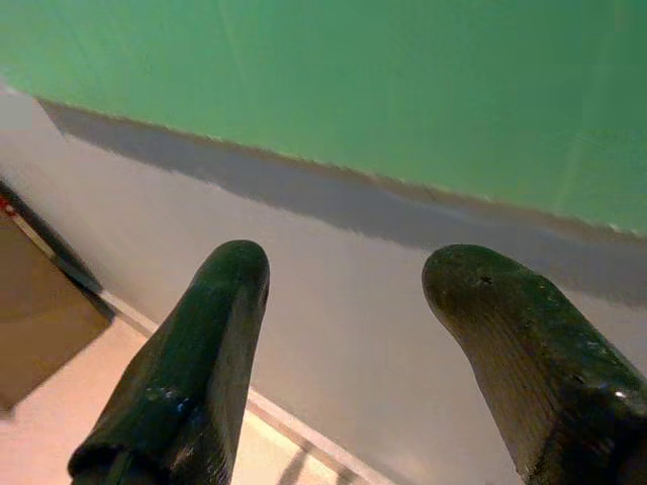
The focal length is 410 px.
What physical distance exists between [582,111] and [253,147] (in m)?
0.142

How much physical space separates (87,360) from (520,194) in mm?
1020

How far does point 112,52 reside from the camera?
22.1 centimetres

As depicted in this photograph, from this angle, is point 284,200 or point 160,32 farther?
point 284,200

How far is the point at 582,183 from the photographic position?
118mm

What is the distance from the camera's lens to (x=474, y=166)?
5.32 inches

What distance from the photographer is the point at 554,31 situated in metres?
0.098

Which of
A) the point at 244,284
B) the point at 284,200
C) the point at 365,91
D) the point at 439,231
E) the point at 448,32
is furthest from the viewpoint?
the point at 284,200

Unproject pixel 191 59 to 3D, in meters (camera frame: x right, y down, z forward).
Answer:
(-0.060, -0.082, 0.185)

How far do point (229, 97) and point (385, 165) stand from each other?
0.082m

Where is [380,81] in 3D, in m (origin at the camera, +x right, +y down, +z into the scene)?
(0.019, -0.052, 0.135)

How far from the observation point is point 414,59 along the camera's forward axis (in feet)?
0.404

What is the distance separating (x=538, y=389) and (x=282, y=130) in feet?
0.482

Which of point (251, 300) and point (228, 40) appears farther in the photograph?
point (228, 40)

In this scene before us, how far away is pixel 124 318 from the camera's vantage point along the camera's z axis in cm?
93.2

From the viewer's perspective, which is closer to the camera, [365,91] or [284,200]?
[365,91]

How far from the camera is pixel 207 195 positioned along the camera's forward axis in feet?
0.965

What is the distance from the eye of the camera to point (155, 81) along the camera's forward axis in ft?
0.709

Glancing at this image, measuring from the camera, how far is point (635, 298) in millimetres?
144

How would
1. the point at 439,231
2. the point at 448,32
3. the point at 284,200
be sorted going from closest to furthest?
the point at 448,32, the point at 439,231, the point at 284,200

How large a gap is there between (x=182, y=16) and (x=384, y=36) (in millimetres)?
96

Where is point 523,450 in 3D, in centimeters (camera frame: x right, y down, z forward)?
(3.3, 3.5, 6.7)

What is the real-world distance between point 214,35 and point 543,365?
0.166 m
